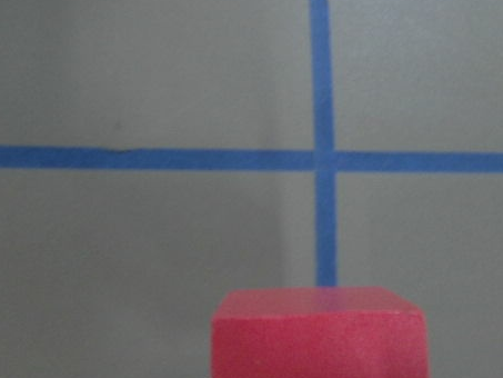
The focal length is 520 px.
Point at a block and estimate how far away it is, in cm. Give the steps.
Pixel: (335, 339)
Opposite edges: (212, 339), (425, 339)
Apparent span = 425 - 212 = 213 px
Actual span ≈ 5.3 cm
Depth = focal length · actual span / apparent span = 520 · 5.3 / 213 = 12.9 cm
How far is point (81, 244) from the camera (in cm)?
22.4
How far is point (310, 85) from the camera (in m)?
0.25
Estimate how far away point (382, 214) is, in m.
0.24
